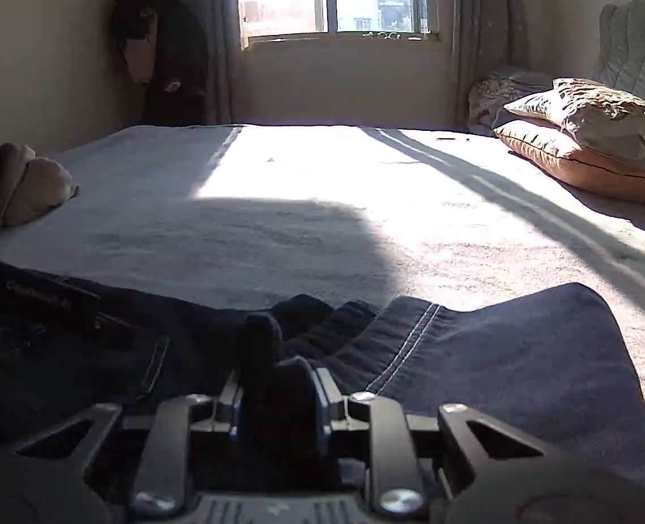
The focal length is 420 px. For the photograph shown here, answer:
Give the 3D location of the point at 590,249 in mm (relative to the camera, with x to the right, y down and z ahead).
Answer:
(357, -20, 477)

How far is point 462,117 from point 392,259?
218.2cm

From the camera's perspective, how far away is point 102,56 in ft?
7.019

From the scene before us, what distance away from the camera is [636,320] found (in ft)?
1.051

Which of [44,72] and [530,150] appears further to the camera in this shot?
[44,72]

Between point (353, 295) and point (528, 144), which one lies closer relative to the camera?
point (353, 295)

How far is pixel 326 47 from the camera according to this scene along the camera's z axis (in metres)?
2.420

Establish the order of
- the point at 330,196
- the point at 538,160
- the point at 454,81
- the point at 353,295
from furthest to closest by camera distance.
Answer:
the point at 454,81, the point at 538,160, the point at 330,196, the point at 353,295

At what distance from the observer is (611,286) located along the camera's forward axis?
15.21 inches

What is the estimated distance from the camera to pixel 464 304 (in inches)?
14.24

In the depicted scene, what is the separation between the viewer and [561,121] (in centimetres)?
77.4

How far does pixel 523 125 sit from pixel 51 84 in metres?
2.198

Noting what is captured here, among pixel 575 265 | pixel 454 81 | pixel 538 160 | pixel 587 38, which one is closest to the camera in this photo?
pixel 575 265

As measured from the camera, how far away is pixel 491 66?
223.4cm

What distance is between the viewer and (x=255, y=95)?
256.9 centimetres

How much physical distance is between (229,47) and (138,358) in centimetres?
262.5

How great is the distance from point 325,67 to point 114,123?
1386mm

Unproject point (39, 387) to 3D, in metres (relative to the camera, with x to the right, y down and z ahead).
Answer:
(-0.177, 0.079, 0.214)

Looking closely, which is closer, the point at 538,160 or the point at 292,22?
the point at 538,160

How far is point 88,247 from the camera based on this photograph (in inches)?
18.97

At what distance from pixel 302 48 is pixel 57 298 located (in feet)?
8.703

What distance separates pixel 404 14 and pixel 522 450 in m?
2.931

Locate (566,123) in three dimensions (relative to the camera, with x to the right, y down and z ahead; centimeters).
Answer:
(51.9, -29.1, 74.2)
